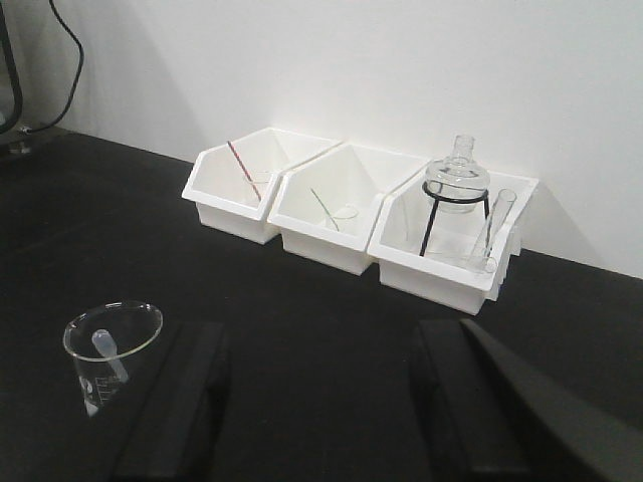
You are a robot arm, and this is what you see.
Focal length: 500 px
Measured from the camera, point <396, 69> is 751 mm away.
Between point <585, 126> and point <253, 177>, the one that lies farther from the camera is point <253, 177>.
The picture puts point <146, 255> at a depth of 713 mm.
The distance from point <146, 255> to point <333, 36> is 441 mm.
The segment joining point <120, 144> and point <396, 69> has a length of 696 mm.
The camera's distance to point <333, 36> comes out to 782 mm.
